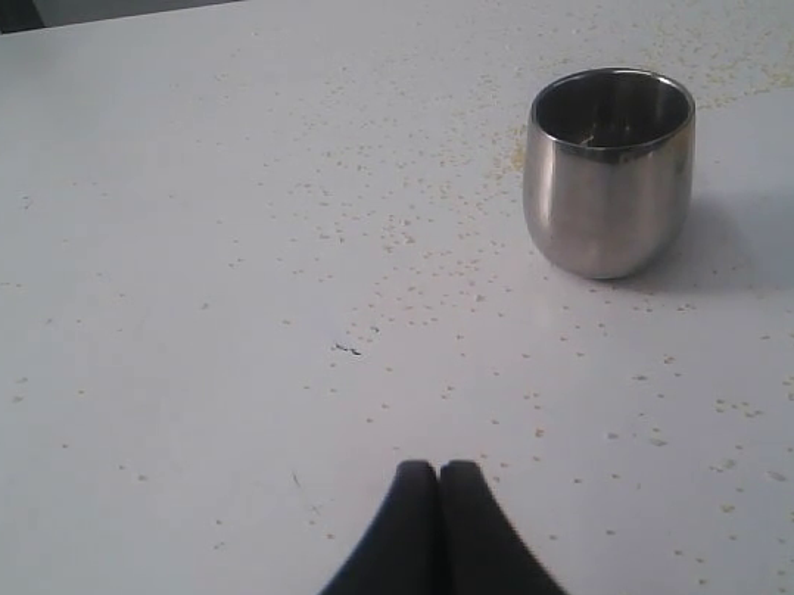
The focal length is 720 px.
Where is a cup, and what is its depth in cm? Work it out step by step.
Position in the image: (610, 131)
Opposite edges: (602, 276), (613, 68)
Apparent span = sqrt((613 - 602)^2 + (276 - 68)^2) = 208 px
Physical span: about 9.3 cm
Depth = focal length * physical span / apparent span = 720 * 9.3 / 208 = 32.2 cm
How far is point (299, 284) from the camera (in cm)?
36.0
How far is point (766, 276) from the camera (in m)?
0.332
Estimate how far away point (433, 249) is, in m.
0.369
